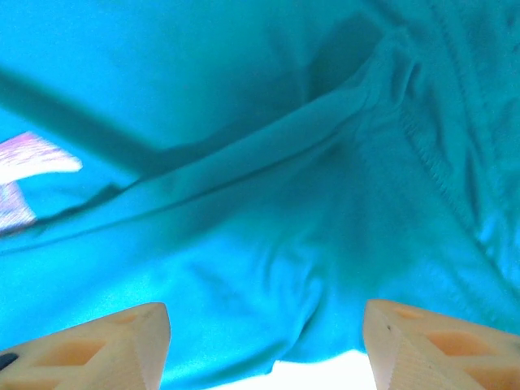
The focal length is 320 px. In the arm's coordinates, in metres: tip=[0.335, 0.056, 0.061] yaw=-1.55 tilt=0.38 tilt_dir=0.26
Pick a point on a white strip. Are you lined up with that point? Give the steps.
White strip: at (34, 158)
Spot straight below the gripper: (274, 270)
Error right in the image ≈ -0.107 m
Error up in the image ≈ 0.050 m
Image right, in the arm's axes = (cos(yaw), sin(yaw)) = (cos(-1.55), sin(-1.55)) = (0.021, -1.000)
Image up, in the arm's axes = (-sin(yaw), cos(yaw)) = (1.000, 0.021)
Move = error right × image right + error up × image up = -0.107 × (0.021, -1.000) + 0.050 × (1.000, 0.021) = (0.048, 0.108) m
Goal = tip + move = (0.335, 0.056) + (0.048, 0.108) = (0.383, 0.164) m
Length of the move = √(0.048² + 0.108²) = 0.118 m
Lined up (within 0.02 m)? 0.118 ≥ 0.02, so no
